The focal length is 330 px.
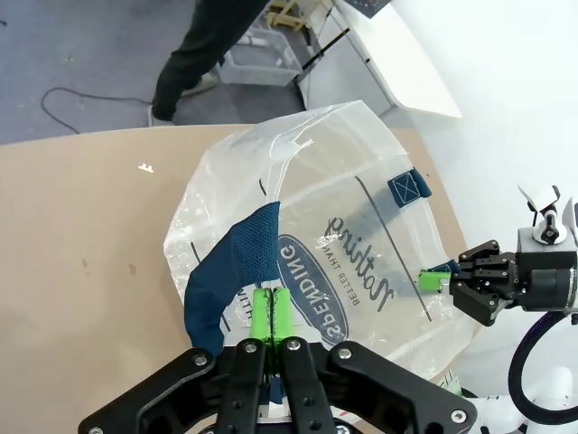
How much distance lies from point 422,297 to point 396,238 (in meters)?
0.068

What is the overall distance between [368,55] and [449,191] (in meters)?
0.731

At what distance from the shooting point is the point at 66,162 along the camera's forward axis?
34.1cm

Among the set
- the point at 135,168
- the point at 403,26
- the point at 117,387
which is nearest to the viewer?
the point at 117,387

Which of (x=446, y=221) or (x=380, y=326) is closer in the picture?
(x=380, y=326)

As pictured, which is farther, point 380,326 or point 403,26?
point 403,26

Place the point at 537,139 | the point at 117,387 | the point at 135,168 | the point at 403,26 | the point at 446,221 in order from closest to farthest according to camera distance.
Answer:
the point at 117,387, the point at 135,168, the point at 446,221, the point at 537,139, the point at 403,26

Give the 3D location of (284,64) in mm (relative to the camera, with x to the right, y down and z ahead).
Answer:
(-67, -1053, 1852)

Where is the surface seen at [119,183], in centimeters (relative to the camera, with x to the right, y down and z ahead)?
(-22.8, -6.6, 37.9)

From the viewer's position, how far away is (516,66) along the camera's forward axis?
39.46 inches

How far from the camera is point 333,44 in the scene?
1667mm

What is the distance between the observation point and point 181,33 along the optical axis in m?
1.710

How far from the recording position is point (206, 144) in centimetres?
47.4

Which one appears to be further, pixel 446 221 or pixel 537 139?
pixel 537 139

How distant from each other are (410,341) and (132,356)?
12.12 inches

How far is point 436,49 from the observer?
1248 mm

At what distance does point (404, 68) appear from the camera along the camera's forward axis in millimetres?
1017

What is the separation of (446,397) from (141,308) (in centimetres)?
35.4

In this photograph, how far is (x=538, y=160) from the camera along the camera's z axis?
1.009 m

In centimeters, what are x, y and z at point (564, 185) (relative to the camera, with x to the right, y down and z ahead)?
(102.3, -18.2, 93.8)

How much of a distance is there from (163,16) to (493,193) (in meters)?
2.141

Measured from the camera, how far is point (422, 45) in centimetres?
129.7

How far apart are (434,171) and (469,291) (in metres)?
0.645
